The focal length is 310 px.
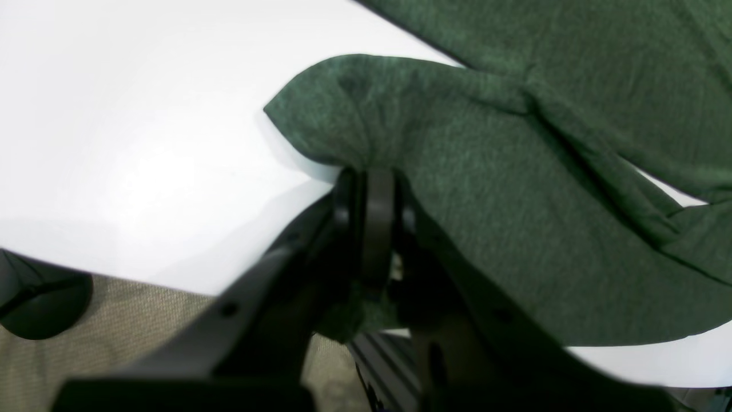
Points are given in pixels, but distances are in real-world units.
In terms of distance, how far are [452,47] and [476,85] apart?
0.02 metres

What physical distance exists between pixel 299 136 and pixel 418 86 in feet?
0.18

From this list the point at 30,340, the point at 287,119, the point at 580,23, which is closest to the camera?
the point at 287,119

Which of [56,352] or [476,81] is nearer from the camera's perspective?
[476,81]

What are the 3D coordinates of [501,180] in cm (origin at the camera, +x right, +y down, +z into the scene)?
(6.2, -1.4, 15.0)

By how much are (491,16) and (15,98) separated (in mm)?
186

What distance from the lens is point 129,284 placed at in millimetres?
725

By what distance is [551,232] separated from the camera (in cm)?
16.1

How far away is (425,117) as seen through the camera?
0.14m

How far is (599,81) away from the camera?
0.570 ft

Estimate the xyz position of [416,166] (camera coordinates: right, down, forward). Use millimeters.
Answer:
(19, -19, 136)

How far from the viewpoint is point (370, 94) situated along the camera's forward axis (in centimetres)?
12.8

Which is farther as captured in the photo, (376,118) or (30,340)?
(30,340)

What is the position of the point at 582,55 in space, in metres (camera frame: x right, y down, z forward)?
(0.115, -0.084, 0.169)

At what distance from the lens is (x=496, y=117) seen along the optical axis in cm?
15.1

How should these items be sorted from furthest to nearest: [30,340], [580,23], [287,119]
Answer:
[30,340], [580,23], [287,119]

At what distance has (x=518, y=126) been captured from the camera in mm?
155

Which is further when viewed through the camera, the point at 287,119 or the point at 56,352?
the point at 56,352

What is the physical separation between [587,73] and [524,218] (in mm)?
92

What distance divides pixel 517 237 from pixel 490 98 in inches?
2.67

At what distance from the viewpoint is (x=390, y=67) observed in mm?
130

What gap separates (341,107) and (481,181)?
0.07 meters

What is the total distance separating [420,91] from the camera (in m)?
0.14
